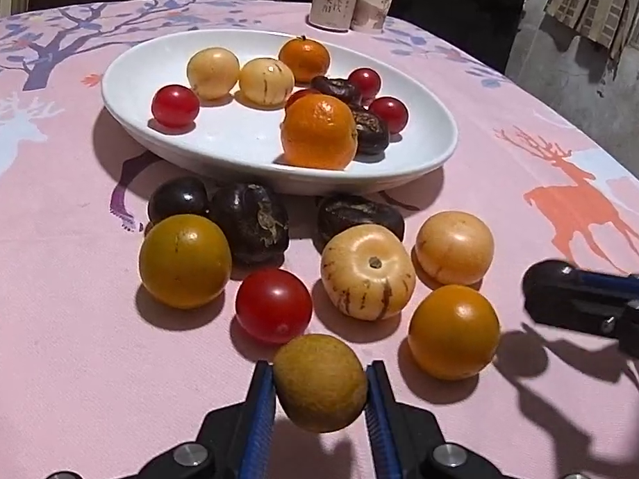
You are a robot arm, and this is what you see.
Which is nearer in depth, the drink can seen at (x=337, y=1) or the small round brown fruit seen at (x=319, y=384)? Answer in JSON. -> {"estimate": "small round brown fruit"}
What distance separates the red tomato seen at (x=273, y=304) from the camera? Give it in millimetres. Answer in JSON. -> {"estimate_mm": 155}
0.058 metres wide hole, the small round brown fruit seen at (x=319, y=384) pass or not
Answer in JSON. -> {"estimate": true}
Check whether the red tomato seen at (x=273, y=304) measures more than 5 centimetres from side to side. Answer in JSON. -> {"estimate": false}
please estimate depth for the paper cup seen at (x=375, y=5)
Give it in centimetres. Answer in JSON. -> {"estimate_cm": 57.5}
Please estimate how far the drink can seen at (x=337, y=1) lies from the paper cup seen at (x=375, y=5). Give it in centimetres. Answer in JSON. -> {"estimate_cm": 7.1}
